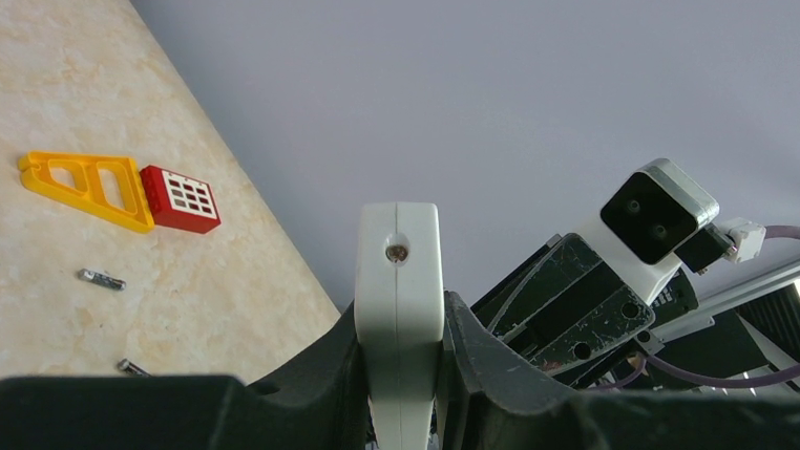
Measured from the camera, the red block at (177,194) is 22 inches away.
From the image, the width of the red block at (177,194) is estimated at 4 inches.
